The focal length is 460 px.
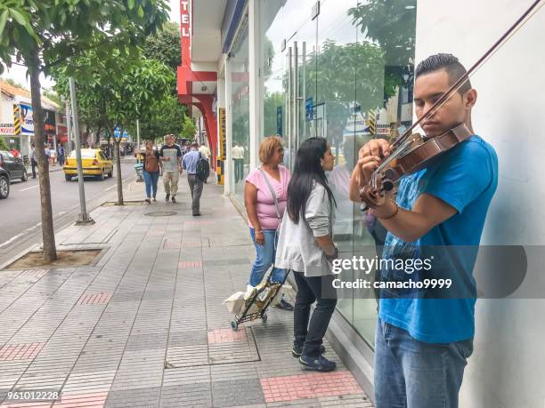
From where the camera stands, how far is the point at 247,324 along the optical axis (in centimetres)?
415

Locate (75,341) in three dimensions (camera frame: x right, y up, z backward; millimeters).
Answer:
(-1632, -1142, -3791)

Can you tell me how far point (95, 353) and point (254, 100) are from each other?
5335mm

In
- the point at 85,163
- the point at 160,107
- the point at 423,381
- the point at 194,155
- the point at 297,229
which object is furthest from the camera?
the point at 85,163

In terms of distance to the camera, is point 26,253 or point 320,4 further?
point 26,253

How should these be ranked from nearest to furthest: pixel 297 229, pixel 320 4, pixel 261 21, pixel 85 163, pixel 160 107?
pixel 297 229 < pixel 320 4 < pixel 261 21 < pixel 160 107 < pixel 85 163

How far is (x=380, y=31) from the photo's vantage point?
308 centimetres

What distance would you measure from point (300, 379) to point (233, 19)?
807cm

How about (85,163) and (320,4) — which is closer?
(320,4)

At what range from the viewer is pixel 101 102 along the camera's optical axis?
36.5ft

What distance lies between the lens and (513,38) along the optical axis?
1.71 metres

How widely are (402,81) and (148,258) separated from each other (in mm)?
4768

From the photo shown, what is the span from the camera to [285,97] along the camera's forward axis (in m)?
5.70

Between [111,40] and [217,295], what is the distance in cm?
356

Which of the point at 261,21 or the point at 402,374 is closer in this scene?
the point at 402,374

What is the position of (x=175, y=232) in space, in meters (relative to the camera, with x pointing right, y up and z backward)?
(-1.77, -0.52, -8.38)

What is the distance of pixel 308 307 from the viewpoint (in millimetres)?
3406

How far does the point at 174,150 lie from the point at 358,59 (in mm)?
9258

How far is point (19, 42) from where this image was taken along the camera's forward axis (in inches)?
157

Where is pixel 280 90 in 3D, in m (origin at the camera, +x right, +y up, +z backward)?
(0.11, 1.51, -6.05)

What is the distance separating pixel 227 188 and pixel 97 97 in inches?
189

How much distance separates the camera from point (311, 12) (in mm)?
4688

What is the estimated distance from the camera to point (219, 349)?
3.63 meters
